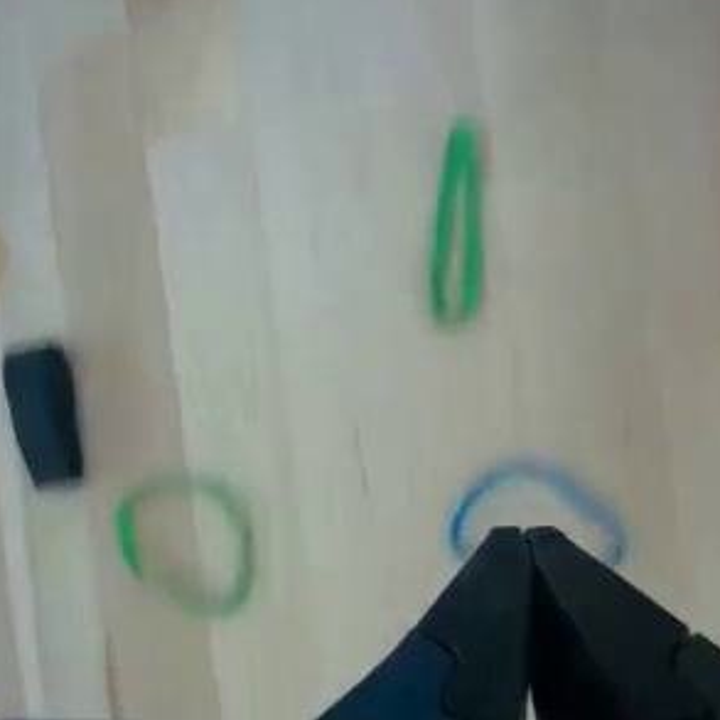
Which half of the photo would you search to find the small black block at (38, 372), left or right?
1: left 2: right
1
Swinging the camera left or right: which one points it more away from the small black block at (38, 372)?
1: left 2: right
2
